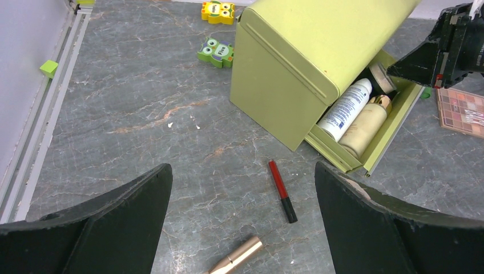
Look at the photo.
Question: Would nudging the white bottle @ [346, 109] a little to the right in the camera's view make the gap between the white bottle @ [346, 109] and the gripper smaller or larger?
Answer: larger

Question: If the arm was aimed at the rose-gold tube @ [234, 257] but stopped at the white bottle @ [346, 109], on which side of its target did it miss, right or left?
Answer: right

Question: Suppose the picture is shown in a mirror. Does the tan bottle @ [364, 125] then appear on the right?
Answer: no

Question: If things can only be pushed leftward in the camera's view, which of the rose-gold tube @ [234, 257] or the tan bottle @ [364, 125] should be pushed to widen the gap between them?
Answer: the rose-gold tube

